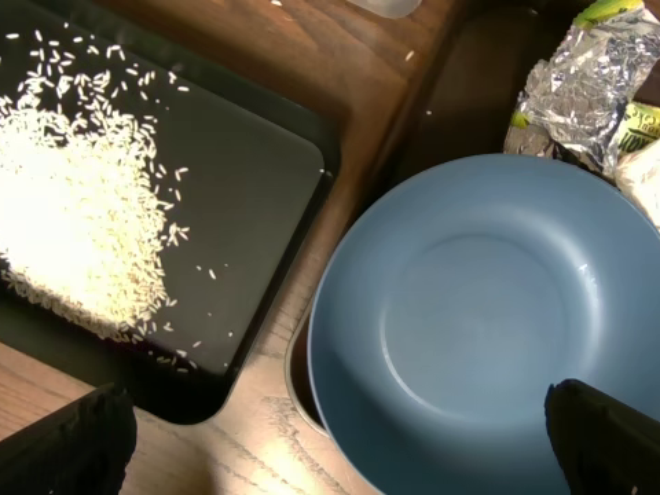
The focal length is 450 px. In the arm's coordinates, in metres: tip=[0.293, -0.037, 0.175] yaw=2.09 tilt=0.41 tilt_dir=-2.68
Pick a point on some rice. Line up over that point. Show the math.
Rice: at (61, 206)
Where the gripper would land: (329, 299)
Gap right in the picture ~ -0.166 m
Gap up in the picture ~ 0.048 m
Picture right, in the arm's axes = (cos(yaw), sin(yaw)) = (cos(2.09), sin(2.09)) = (-0.496, 0.868)
Picture up, in the arm's axes = (-sin(yaw), cos(yaw)) = (-0.868, -0.496)
Move = gap right * picture right + gap up * picture up = -0.166 * (-0.496, 0.868) + 0.048 * (-0.868, -0.496) = (0.041, -0.168) m
Goal = tip + move = (0.293, -0.037) + (0.041, -0.168) = (0.334, -0.205) m
Length of the move = sqrt(0.041**2 + (-0.168)**2) = 0.173 m
Already lined up (within 0.02 m)? 0.173 >= 0.02, so no
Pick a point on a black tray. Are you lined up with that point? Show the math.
Black tray: at (267, 180)
Where the gripper would land: (329, 299)
Gap right in the picture ~ -0.038 m
Gap up in the picture ~ 0.066 m
Picture right, in the arm's axes = (cos(yaw), sin(yaw)) = (cos(2.09), sin(2.09)) = (-0.496, 0.868)
Picture up, in the arm's axes = (-sin(yaw), cos(yaw)) = (-0.868, -0.496)
Move = gap right * picture right + gap up * picture up = -0.038 * (-0.496, 0.868) + 0.066 * (-0.868, -0.496) = (-0.038, -0.066) m
Goal = tip + move = (0.293, -0.037) + (-0.038, -0.066) = (0.255, -0.103) m
Length of the move = sqrt((-0.038)**2 + (-0.066)**2) = 0.076 m
Lined up (within 0.02 m)? 0.076 >= 0.02, so no
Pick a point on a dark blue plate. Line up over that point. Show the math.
Dark blue plate: at (499, 303)
Where the gripper would land: (329, 299)
Gap right in the picture ~ 0.106 m
Gap up in the picture ~ -0.008 m
Picture right, in the arm's axes = (cos(yaw), sin(yaw)) = (cos(2.09), sin(2.09)) = (-0.496, 0.868)
Picture up, in the arm's axes = (-sin(yaw), cos(yaw)) = (-0.868, -0.496)
Move = gap right * picture right + gap up * picture up = 0.106 * (-0.496, 0.868) + (-0.008) * (-0.868, -0.496) = (-0.046, 0.096) m
Goal = tip + move = (0.293, -0.037) + (-0.046, 0.096) = (0.247, 0.059) m
Length of the move = sqrt((-0.046)**2 + 0.096**2) = 0.106 m
Already lined up (within 0.02 m)? 0.106 >= 0.02, so no
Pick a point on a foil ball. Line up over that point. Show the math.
Foil ball: at (582, 83)
Where the gripper would land: (329, 299)
Gap right in the picture ~ 0.134 m
Gap up in the picture ~ 0.117 m
Picture right, in the arm's axes = (cos(yaw), sin(yaw)) = (cos(2.09), sin(2.09)) = (-0.496, 0.868)
Picture up, in the arm's axes = (-sin(yaw), cos(yaw)) = (-0.868, -0.496)
Move = gap right * picture right + gap up * picture up = 0.134 * (-0.496, 0.868) + 0.117 * (-0.868, -0.496) = (-0.168, 0.058) m
Goal = tip + move = (0.293, -0.037) + (-0.168, 0.058) = (0.125, 0.021) m
Length of the move = sqrt((-0.168)**2 + 0.058**2) = 0.178 m
Already lined up (within 0.02 m)? 0.178 >= 0.02, so no
